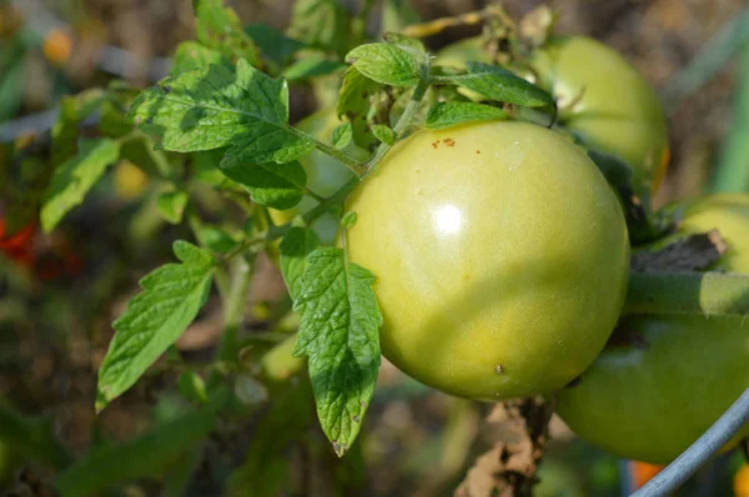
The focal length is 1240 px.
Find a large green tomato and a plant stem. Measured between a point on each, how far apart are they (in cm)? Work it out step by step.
Large green tomato: at (492, 259), depth ≈ 30.1 cm
Plant stem: at (235, 309), depth ≈ 40.0 cm
Gap in the image plane ≈ 7.6 cm
Depth gap = 40.0 - 30.1 = 9.9 cm
Total distance = √(gap in the image plane² + depth gap²) = √(7.6² + 9.9²) = 12.5 cm
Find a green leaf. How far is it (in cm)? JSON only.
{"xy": [340, 340], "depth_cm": 30.4}
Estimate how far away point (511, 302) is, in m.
0.30
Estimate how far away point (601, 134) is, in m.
0.39
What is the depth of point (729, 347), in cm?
34.1
